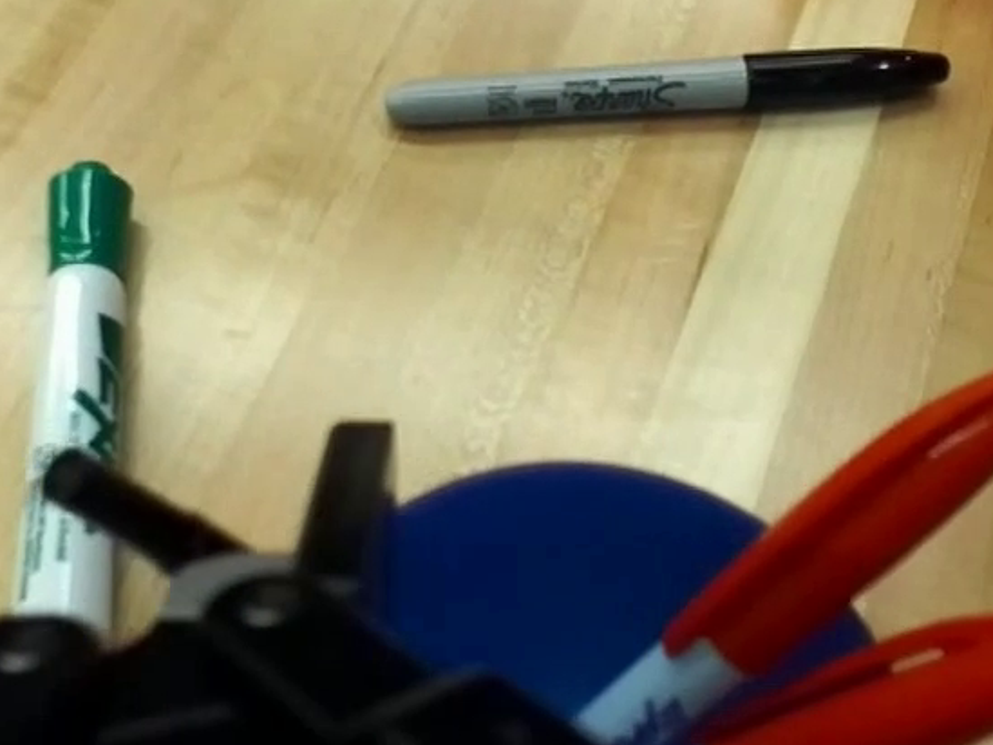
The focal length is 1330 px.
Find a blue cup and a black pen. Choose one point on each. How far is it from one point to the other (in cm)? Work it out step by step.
Blue cup: pixel (545, 559), depth ≈ 17.8 cm
Black pen: pixel (843, 76), depth ≈ 31.7 cm
Gap in the image plane ≈ 11.8 cm
Depth gap = 31.7 − 17.8 = 13.9 cm
Straight-line distance = √(gap in the image plane² + depth gap²) = √(11.8² + 13.9²) = 18.2 cm
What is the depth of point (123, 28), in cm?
33.3
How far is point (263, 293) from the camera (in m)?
0.299
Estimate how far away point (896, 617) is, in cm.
26.7
